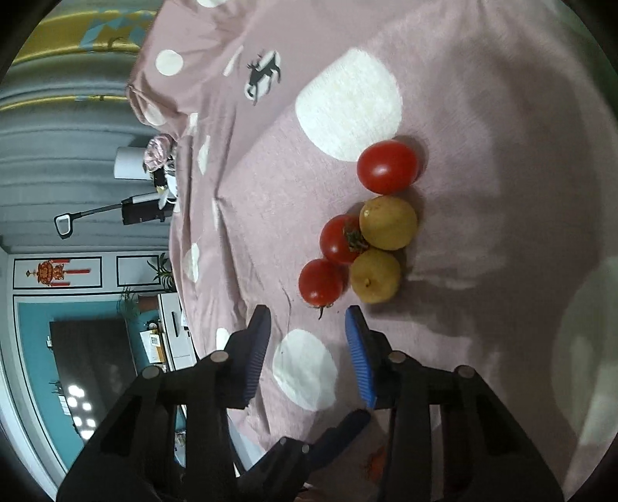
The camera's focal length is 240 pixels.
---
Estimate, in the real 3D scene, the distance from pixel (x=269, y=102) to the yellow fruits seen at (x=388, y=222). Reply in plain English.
Measured in 3D, the distance from pixel (x=269, y=102) to the yellow fruits seen at (x=388, y=222) is 0.185 meters.
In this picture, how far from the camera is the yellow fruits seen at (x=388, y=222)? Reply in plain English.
The distance from the camera to the yellow fruits seen at (x=388, y=222) is 0.096 meters.
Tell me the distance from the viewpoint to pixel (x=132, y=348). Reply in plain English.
In camera coordinates, pixel (x=132, y=348) has a depth of 1.573 meters.
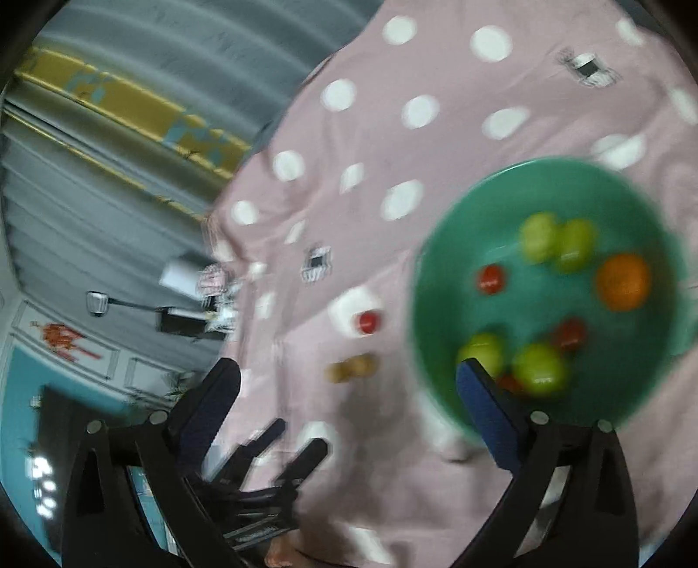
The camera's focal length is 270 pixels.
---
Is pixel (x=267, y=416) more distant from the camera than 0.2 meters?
Yep.
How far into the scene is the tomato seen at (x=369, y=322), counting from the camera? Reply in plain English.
The distance from the camera to the tomato seen at (x=369, y=322) is 0.316 meters.
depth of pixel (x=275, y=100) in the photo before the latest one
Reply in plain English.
The photo places pixel (x=275, y=100) in the photo before the latest one at a depth of 0.191 meters.
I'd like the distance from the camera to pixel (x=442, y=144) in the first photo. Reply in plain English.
Along the camera's viewing axis, pixel (x=442, y=144) in the first photo is 0.090 meters out.
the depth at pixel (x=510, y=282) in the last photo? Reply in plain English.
The distance between the lens and pixel (x=510, y=282) in the last photo is 0.212 meters.
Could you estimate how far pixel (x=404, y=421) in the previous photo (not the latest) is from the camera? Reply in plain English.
Relative to the camera, pixel (x=404, y=421) in the previous photo (not the latest) sits at a depth of 0.049 meters.
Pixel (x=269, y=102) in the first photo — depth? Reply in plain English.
The camera sees pixel (x=269, y=102) in the first photo at a depth of 0.198 meters.
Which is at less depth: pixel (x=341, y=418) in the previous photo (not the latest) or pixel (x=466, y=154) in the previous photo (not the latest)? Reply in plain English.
Measured from the camera, the closer of pixel (x=341, y=418) in the previous photo (not the latest) and pixel (x=466, y=154) in the previous photo (not the latest) is pixel (x=466, y=154) in the previous photo (not the latest).
